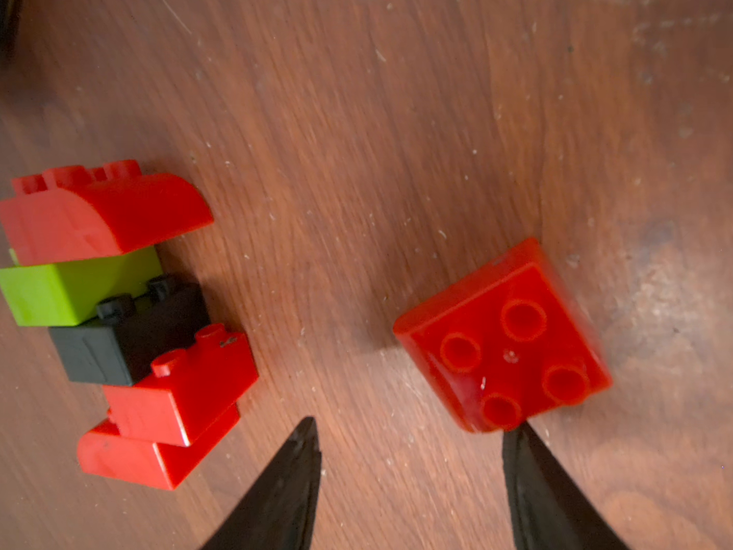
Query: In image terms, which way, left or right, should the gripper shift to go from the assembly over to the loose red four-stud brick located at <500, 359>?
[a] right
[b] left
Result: [a] right
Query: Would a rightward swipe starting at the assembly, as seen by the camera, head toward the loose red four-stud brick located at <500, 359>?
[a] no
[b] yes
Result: [b] yes
